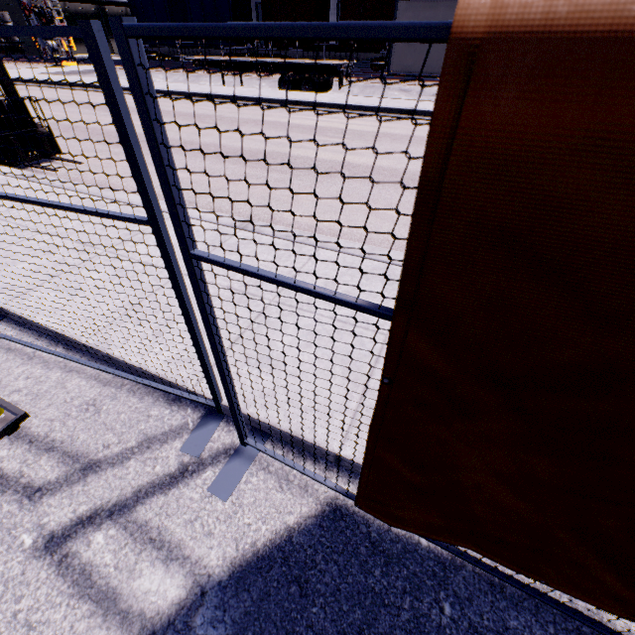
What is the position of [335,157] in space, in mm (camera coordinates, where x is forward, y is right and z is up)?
(8414, 486, 4246)

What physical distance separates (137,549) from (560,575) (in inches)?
85.4

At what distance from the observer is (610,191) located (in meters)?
0.51

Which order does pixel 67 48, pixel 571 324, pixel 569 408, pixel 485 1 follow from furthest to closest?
pixel 67 48, pixel 569 408, pixel 571 324, pixel 485 1

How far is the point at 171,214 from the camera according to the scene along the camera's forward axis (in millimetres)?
1169

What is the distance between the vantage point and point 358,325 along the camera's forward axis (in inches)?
122

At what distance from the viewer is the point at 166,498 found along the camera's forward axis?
6.75ft

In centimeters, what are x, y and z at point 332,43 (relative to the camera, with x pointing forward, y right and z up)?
(2836, 137, 2450)

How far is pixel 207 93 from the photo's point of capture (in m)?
15.6

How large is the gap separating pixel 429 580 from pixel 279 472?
3.46ft

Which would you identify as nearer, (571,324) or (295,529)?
(571,324)

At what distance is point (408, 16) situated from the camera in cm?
1413

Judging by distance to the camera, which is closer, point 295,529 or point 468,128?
point 468,128

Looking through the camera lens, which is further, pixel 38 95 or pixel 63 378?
pixel 38 95

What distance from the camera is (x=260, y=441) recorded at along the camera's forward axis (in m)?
2.35

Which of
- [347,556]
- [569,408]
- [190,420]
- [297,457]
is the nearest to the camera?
[569,408]

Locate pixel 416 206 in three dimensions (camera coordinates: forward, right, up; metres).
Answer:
(0.63, 0.20, 0.22)

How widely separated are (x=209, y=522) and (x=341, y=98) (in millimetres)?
17199

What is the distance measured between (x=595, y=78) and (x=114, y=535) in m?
2.72

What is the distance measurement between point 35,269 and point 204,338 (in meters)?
2.60

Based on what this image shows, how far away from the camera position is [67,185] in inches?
231

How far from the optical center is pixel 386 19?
22.1m
